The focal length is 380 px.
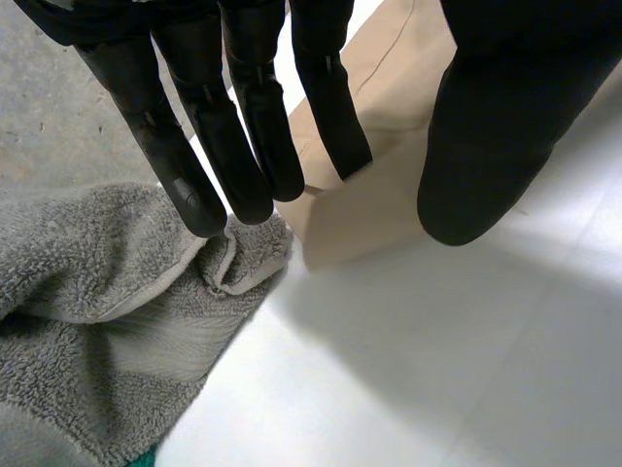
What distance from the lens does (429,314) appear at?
5.81 inches

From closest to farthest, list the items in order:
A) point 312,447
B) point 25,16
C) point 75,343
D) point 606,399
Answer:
point 606,399 → point 312,447 → point 75,343 → point 25,16

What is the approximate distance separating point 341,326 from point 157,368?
108 millimetres

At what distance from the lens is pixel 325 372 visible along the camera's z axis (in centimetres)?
16.8

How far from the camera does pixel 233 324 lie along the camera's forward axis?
208mm

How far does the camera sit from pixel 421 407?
0.134m

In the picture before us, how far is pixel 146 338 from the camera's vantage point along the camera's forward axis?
0.206m

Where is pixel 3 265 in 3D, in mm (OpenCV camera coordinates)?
(-133, 12, 163)

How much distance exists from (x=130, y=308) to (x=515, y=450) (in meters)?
0.174

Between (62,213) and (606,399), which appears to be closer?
(606,399)

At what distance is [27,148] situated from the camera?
0.475 metres

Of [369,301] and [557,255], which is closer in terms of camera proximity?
[557,255]

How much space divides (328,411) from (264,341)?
56mm

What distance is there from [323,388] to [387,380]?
1.25 inches

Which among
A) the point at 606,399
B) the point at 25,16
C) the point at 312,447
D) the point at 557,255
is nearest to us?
the point at 606,399

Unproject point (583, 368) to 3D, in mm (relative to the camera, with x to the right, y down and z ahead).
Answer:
(79, 38, 110)

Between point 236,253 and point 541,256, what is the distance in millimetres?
143

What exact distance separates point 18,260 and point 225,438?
4.89 inches

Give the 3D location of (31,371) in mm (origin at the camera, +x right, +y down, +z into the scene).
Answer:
(-125, 60, 168)

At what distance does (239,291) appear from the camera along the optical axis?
20.4cm

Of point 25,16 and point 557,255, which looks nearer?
point 557,255

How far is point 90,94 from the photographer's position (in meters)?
0.494

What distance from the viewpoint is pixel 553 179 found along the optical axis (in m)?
0.142
